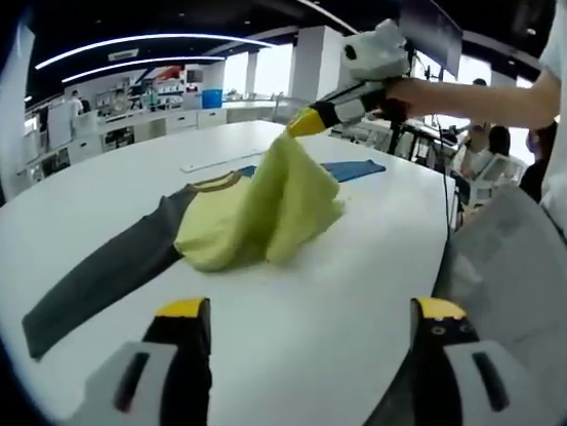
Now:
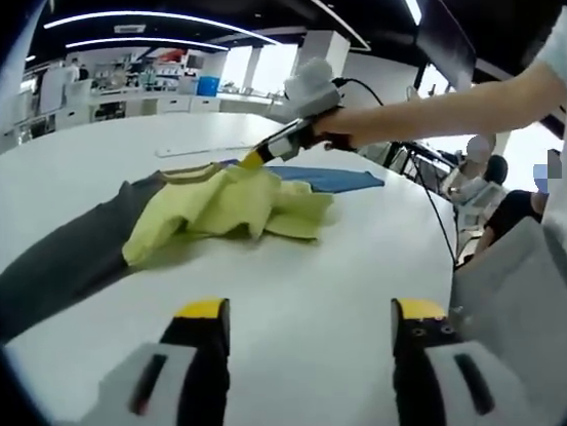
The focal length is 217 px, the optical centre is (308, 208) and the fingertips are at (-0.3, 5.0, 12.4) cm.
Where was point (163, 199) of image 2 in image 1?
[197, 207]
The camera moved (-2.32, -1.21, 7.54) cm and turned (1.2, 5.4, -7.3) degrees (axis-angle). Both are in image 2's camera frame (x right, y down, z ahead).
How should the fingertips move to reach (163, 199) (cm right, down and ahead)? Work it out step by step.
Same point in image 1: (197, 207)
Lens distortion: too large to triangulate
Estimated depth ≈ 25.7 cm
Right of the camera ≈ -20.4 cm
Down from the camera ≈ -1.3 cm
Offset = (right, down, depth) - fingertips = (-20.4, -1.3, 25.7) - (-0.3, 5.0, 12.4) = (-20.1, -6.3, 13.3) cm
Would closing now pinch that exact spot? no
